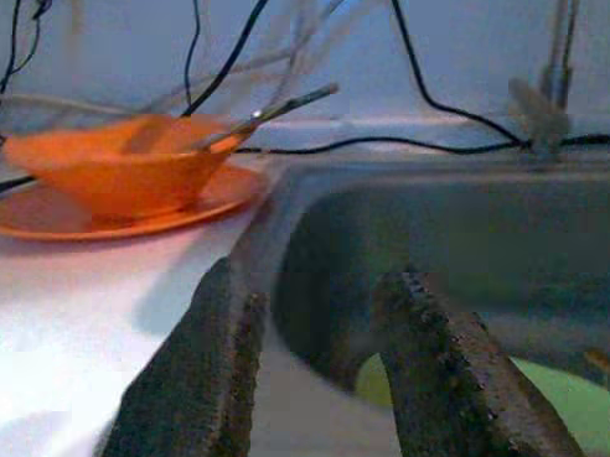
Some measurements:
Operator: what depth is the spot at (341, 280) at
Use cm. A rough figure will do.
Robot: 45 cm
Operator: What's the straight distance from the spot at (595, 144) over to the spot at (507, 129) in cm? A rough figure will do.
Robot: 10 cm
Operator: Depth estimate for the spot at (391, 92), please. Use cm. A rough figure will do.
Robot: 55 cm
Operator: How much distance lies between the spot at (309, 204) and the spot at (341, 280), point to point in cm? A rough figure will do.
Robot: 8 cm
